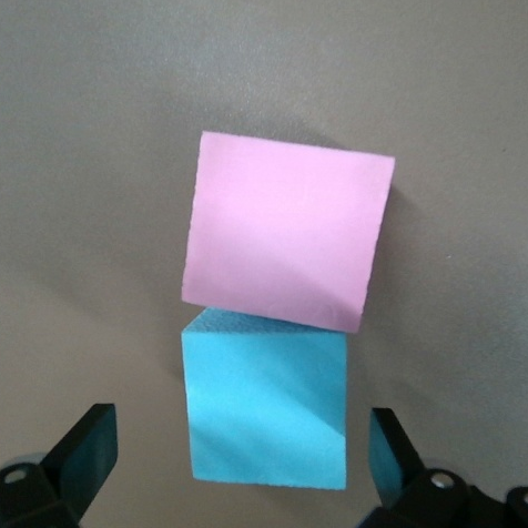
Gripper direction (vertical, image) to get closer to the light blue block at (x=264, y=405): up.
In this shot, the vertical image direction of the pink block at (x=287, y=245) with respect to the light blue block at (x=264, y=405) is up.
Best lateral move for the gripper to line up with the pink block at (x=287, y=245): right.
